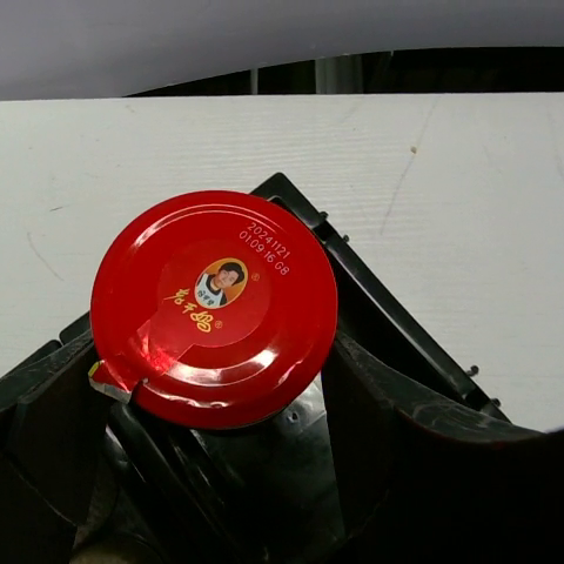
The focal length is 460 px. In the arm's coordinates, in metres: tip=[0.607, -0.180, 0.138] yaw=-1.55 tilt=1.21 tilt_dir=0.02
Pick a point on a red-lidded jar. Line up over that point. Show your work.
Red-lidded jar: at (214, 304)
Where the gripper would land: (218, 338)
Error right in the image ≈ 0.000 m
Error up in the image ≈ 0.002 m
Image right, in the arm's axes = (cos(yaw), sin(yaw)) = (cos(-1.55), sin(-1.55)) = (0.021, -1.000)
Image up, in the arm's axes = (-sin(yaw), cos(yaw)) = (1.000, 0.021)
Move = error right × image right + error up × image up = 0.000 × (0.021, -1.000) + 0.002 × (1.000, 0.021) = (0.002, 0.000) m
Target = tip + move = (0.607, -0.180) + (0.002, 0.000) = (0.609, -0.180) m
Distance to move = √(0.002² + 0.000²) = 0.002 m
Lined up before the move (within 0.02 m)? 0.002 < 0.02, so yes
